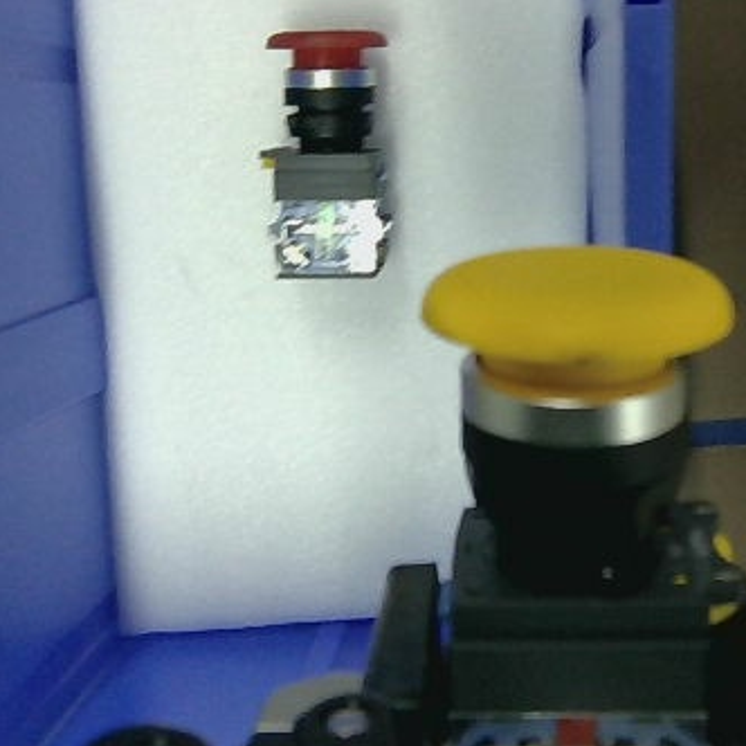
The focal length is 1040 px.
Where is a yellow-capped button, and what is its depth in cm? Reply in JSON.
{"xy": [567, 320], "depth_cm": 12.9}
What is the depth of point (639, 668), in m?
0.128
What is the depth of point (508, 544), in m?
0.133
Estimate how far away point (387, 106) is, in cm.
35.5
